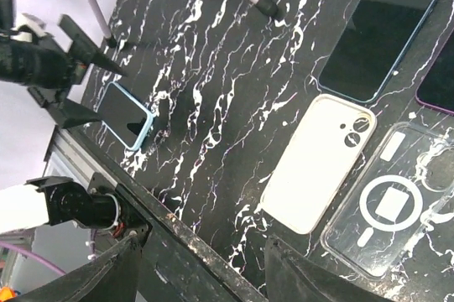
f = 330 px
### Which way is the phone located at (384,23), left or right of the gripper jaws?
Right!

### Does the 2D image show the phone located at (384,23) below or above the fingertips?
The phone located at (384,23) appears above the fingertips in the 2D image.

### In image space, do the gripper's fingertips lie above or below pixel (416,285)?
In the photo, the gripper's fingertips are above pixel (416,285).

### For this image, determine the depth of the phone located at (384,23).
The phone located at (384,23) sits about 0.341 m away.

